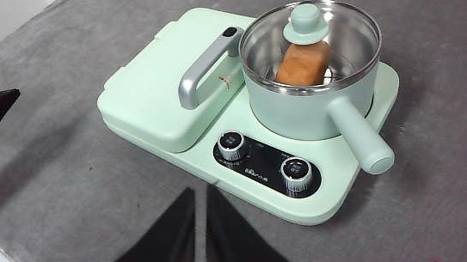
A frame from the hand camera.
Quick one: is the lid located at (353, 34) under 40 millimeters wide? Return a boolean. false
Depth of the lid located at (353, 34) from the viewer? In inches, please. 18.1 inches
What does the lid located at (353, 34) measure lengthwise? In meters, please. 0.157 meters
